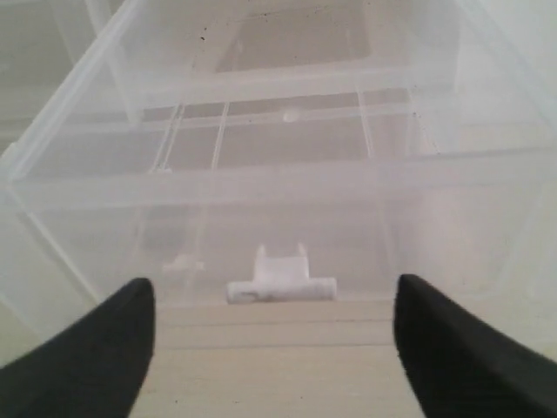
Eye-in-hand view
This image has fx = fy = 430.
> Who is nearer to the camera, the spot at pixel [260, 315] or the spot at pixel [445, 387]?
The spot at pixel [445, 387]
> The spot at pixel [419, 57] vs the spot at pixel [219, 360]: is the first one farther from the camera? Answer yes or no.
No
> If I'm looking through this camera, how far away is the spot at pixel [204, 364] in m?
0.281 m
